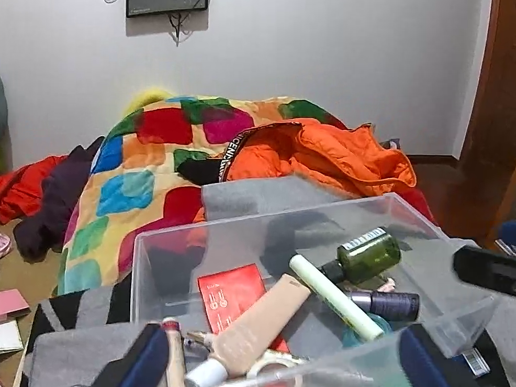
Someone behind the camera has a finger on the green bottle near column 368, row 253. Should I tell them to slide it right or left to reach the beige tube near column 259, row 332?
Left
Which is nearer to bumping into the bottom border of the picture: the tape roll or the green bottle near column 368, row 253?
The tape roll
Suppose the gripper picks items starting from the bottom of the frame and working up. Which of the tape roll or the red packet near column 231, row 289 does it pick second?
The red packet
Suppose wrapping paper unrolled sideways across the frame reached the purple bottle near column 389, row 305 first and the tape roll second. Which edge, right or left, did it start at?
Right
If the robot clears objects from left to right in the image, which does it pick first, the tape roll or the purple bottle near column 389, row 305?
The tape roll
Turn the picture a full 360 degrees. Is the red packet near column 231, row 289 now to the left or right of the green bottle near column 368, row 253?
Left
